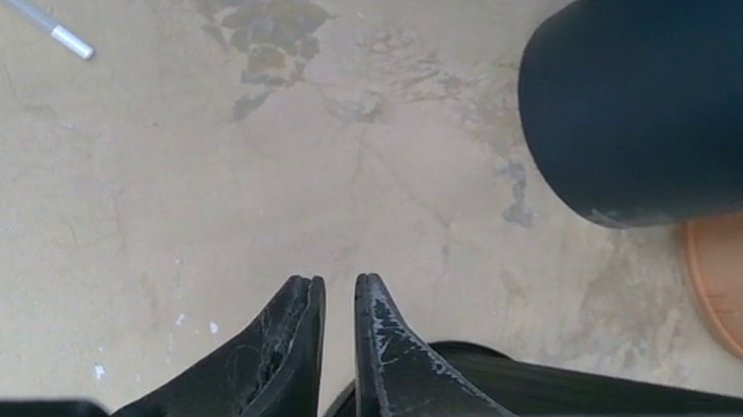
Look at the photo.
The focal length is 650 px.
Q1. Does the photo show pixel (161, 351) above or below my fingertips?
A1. Below

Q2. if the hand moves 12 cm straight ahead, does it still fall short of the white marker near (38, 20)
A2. Yes

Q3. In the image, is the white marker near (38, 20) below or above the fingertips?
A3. Above

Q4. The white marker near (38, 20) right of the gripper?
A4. No

